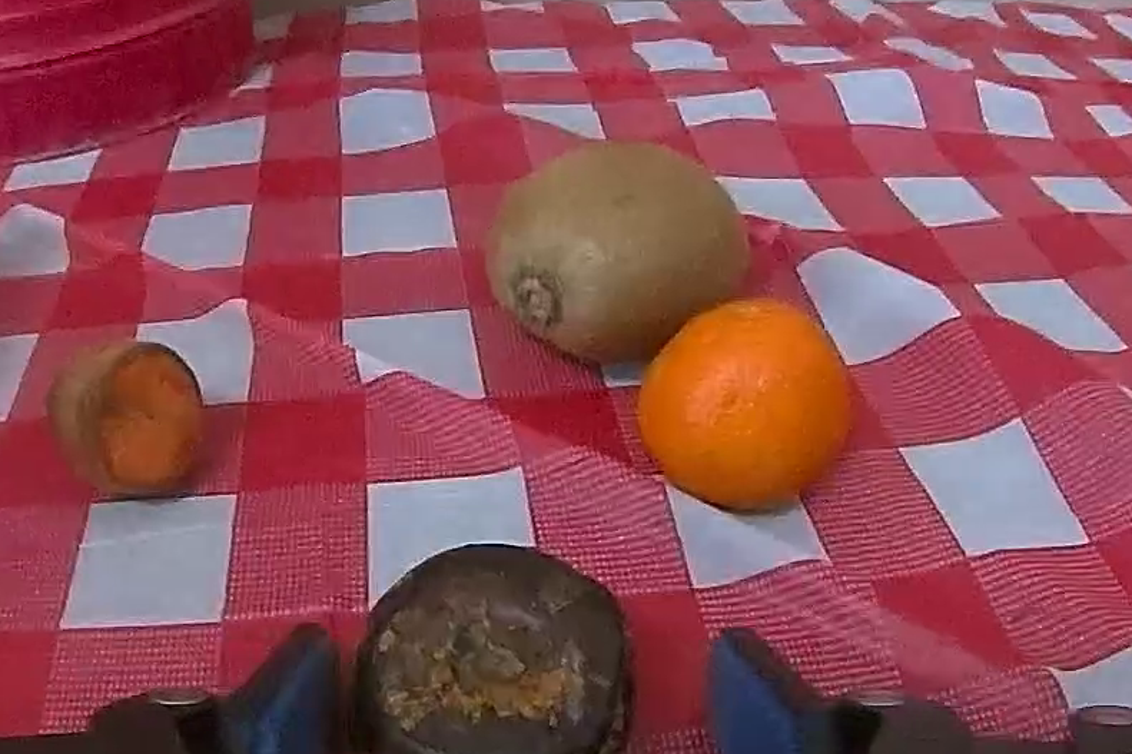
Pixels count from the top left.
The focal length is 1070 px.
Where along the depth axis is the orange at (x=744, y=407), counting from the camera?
The camera is 18.1 centimeters from the orange at (x=744, y=407).
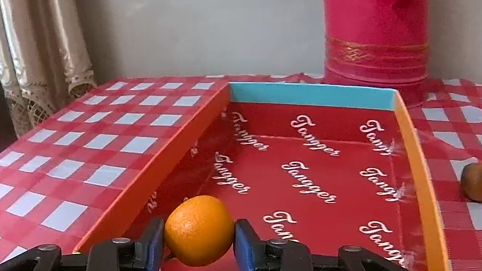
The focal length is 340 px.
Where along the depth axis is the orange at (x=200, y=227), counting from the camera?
The camera is 13.5 centimeters from the orange at (x=200, y=227).
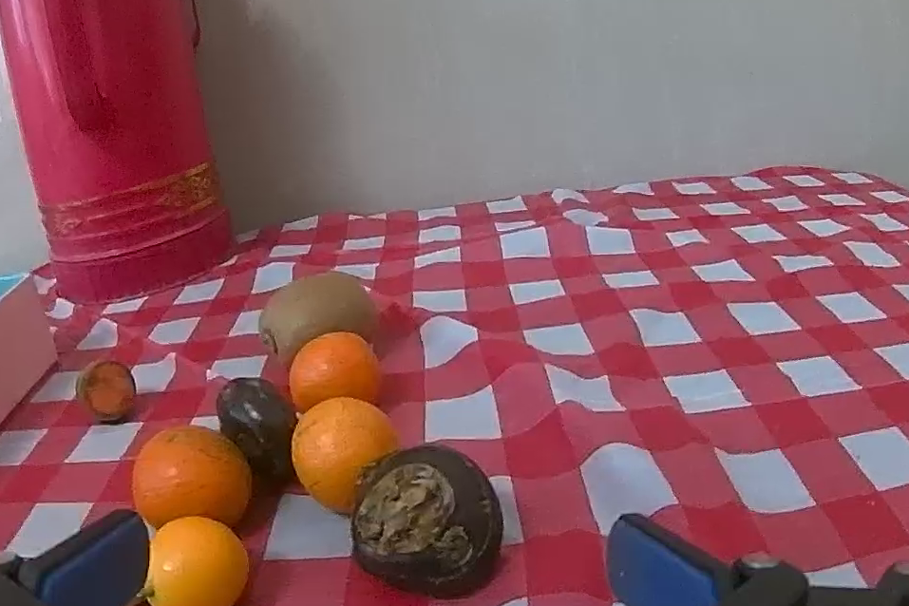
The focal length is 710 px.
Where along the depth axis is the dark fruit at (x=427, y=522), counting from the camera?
The camera is 19.3 centimeters from the dark fruit at (x=427, y=522).
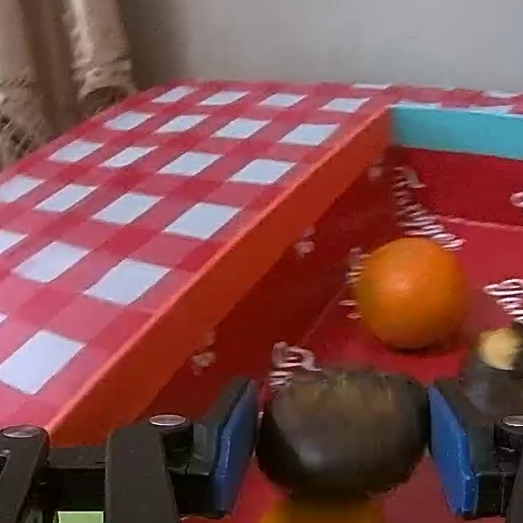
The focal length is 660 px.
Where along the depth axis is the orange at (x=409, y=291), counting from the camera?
The camera is 22.7 centimeters from the orange at (x=409, y=291).
